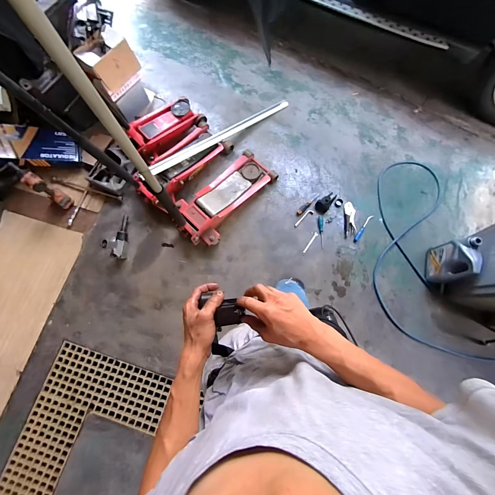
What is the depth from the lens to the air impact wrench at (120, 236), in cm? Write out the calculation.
Edge pixels: (124, 214), (118, 258)
Actual span parallel to the image plane ~ 25.9 cm
Apparent span = sqrt((124 - 118)**2 + (258 - 214)**2) = 44 px
Focal length ~ 260 px
Distance = focal length * actual span / apparent span = 260 * 25.9 / 44 = 153.0 cm
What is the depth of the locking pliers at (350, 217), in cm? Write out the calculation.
Edge pixels: (346, 201), (347, 237)
Actual span parallel to the image plane ~ 21.4 cm
Apparent span = sqrt((347 - 346)**2 + (237 - 201)**2) = 36 px
Distance = focal length * actual span / apparent span = 260 * 21.4 / 36 = 154.6 cm
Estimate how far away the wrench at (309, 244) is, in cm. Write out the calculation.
Edge pixels: (317, 232), (302, 254)
Actual span parallel to the image plane ~ 16.1 cm
Apparent span = sqrt((317 - 302)**2 + (254 - 232)**2) = 27 px
Distance = focal length * actual span / apparent span = 260 * 16.1 / 27 = 155.0 cm
